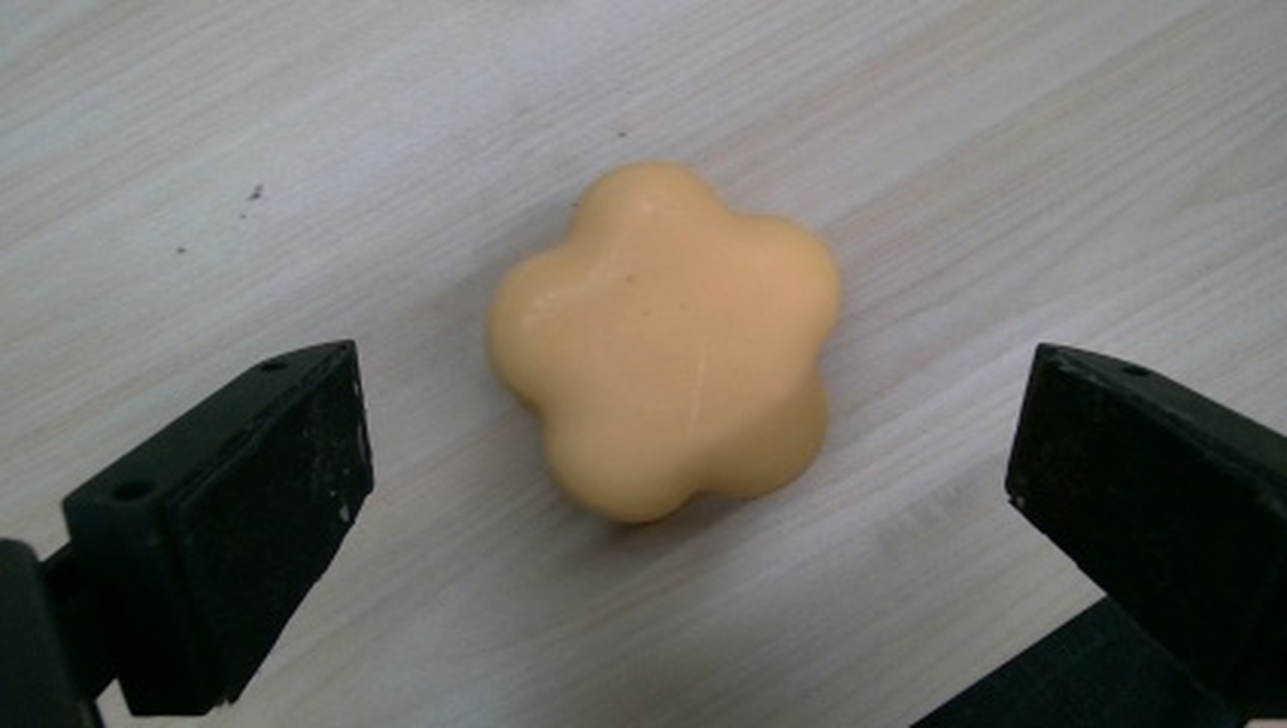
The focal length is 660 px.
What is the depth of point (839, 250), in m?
0.15
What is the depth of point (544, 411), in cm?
11.3
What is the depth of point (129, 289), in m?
0.14
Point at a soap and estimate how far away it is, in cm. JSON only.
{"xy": [663, 323], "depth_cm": 11.0}
